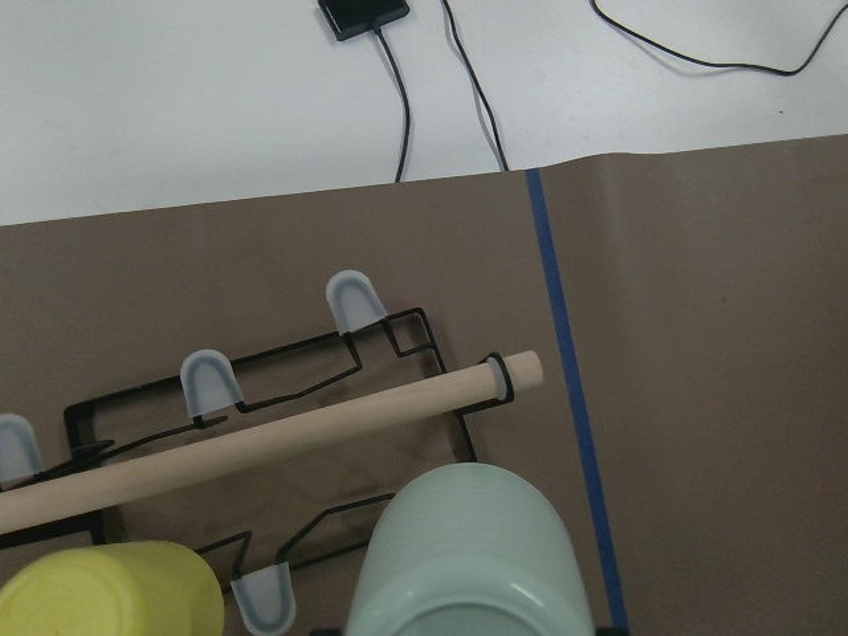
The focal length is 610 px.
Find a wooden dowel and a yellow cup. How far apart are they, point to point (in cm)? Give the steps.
Wooden dowel: pixel (130, 480), depth: about 21.1 cm
Yellow cup: pixel (146, 588), depth: about 23.0 cm
Offset across the image: about 4.6 cm
Depth offset = 23.0 - 21.1 = 1.9 cm
Straight-line distance = sqrt(offset across the image^2 + depth offset^2) = sqrt(4.6^2 + 1.9^2) = 5.0 cm
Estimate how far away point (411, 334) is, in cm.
40.9
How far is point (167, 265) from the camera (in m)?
0.41
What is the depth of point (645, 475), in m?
0.41
